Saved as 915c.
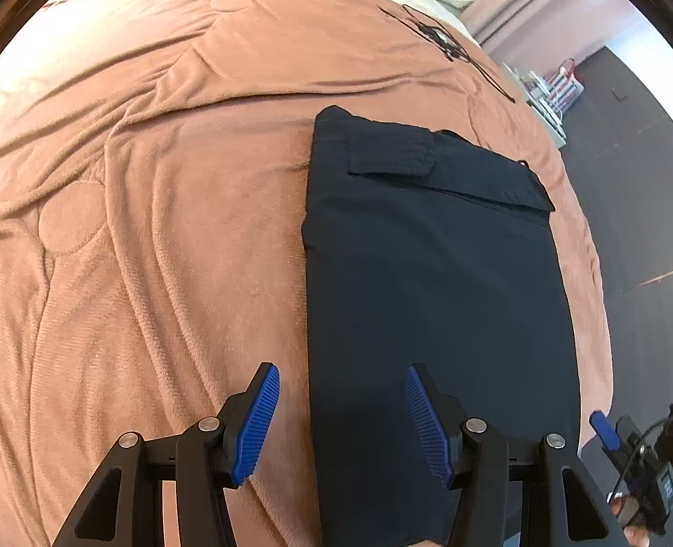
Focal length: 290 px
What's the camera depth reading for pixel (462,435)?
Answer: Roughly 6.6 cm.
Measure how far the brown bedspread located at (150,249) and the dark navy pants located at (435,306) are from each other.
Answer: Roughly 16.7 cm.
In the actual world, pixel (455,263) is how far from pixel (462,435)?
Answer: Roughly 12.7 cm.
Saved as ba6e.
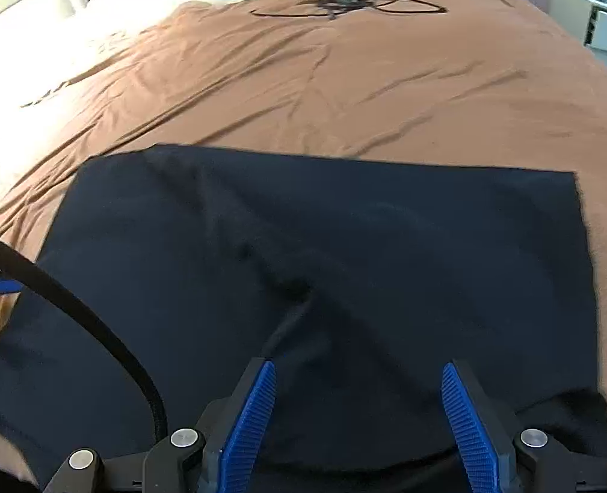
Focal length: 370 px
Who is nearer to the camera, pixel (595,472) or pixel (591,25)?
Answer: Pixel (595,472).
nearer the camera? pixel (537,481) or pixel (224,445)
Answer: Pixel (537,481).
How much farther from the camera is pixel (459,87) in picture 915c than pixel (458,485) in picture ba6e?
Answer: 18.1 cm.
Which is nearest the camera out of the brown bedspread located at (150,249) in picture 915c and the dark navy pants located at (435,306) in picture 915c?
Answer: The brown bedspread.
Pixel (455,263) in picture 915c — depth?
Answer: Roughly 17.4 cm.
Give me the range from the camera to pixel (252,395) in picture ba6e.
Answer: Roughly 9.2 cm.
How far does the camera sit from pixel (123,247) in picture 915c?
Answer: Roughly 12.2 cm.
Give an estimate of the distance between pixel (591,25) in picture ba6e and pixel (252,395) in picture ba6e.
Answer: Roughly 166.4 cm.
